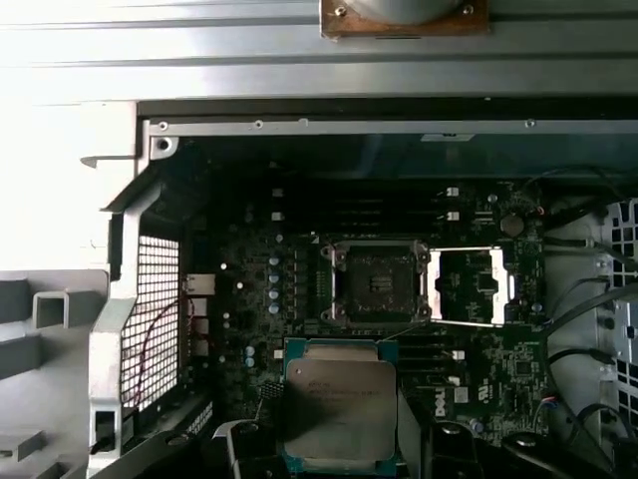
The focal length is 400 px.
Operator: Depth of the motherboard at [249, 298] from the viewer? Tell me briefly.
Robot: Its depth is about 0.345 meters.
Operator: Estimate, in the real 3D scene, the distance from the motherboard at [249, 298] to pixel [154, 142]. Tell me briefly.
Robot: Somewhere around 0.175 meters.
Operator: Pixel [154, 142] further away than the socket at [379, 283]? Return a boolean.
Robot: False
